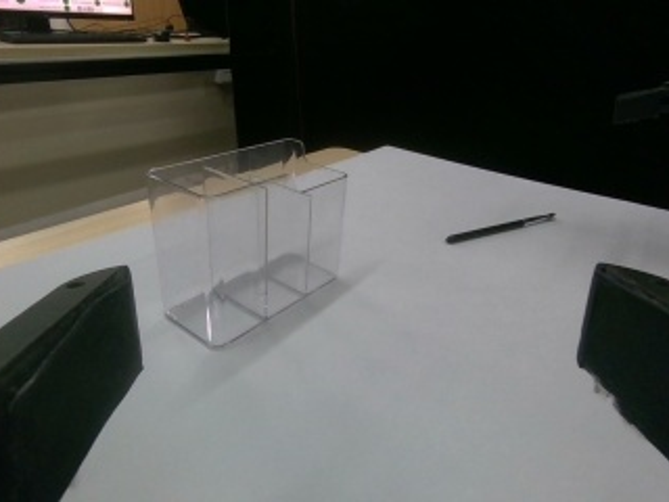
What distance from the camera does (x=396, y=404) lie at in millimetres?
249

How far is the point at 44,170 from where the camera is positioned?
1.337m

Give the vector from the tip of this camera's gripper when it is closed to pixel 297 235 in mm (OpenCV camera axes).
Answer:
(-30, -17, 186)

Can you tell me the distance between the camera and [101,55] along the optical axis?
129.2cm

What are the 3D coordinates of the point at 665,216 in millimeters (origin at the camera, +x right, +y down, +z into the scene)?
(381, -40, 537)

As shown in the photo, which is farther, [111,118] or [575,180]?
[111,118]

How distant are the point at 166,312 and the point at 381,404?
0.152 meters

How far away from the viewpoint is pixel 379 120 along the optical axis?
1.408m

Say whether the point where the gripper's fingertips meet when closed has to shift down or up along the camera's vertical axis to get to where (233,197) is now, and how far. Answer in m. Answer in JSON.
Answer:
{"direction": "up", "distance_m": 0.035}

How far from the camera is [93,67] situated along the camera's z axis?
975mm

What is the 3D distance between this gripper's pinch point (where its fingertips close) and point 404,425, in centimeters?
15.3

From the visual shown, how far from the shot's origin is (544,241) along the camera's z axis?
452mm

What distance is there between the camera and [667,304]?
0.225 feet

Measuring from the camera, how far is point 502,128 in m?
1.169

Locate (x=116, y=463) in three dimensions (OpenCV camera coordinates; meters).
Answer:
(-0.100, 0.097, 0.201)

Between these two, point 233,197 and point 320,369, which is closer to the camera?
point 233,197

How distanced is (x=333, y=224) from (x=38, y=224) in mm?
1401

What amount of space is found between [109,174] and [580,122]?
1.409 metres

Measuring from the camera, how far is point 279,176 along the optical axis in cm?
34.1

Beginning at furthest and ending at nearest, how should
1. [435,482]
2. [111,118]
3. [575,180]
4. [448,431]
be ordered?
[111,118] → [575,180] → [448,431] → [435,482]

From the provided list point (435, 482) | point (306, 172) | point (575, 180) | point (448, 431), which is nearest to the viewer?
point (435, 482)

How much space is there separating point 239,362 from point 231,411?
37 mm

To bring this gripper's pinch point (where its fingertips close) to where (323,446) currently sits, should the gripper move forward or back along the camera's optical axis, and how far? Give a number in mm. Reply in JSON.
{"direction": "forward", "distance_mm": 107}

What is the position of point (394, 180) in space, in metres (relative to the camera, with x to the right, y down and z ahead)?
(0.076, -0.090, 0.588)

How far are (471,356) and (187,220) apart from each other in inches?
7.57

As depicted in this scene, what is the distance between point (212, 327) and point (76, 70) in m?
0.946

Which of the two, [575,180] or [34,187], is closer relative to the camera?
[575,180]
